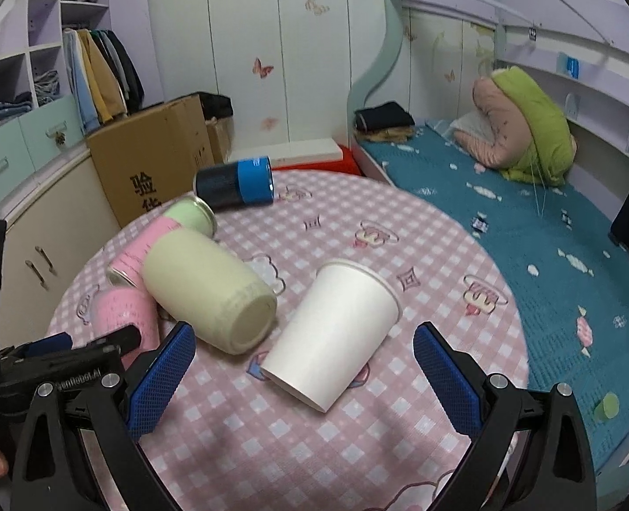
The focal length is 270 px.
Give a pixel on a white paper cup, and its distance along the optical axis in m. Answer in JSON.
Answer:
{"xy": [334, 327], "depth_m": 0.158}

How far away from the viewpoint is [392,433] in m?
0.151

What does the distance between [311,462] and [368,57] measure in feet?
5.766

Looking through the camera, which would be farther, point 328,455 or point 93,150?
point 93,150

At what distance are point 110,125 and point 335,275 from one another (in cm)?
120.5

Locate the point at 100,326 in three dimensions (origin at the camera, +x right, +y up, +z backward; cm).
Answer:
(-17.2, -5.9, -16.4)

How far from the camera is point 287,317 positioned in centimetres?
23.6

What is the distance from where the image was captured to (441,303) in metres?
0.233

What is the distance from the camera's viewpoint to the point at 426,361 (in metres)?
0.099

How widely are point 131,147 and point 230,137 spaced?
31.40 inches

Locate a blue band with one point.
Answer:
[256, 181]

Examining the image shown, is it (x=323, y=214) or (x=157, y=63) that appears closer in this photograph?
(x=323, y=214)

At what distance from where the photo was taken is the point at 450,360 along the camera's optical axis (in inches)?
3.24

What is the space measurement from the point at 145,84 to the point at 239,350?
164.9 cm

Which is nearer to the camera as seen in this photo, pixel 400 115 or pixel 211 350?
pixel 211 350

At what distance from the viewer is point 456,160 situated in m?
1.170

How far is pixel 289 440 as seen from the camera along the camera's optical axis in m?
0.154

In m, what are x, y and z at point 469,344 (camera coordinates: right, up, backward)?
(0.133, -0.076, -0.195)

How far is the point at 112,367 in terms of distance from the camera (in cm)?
10.4
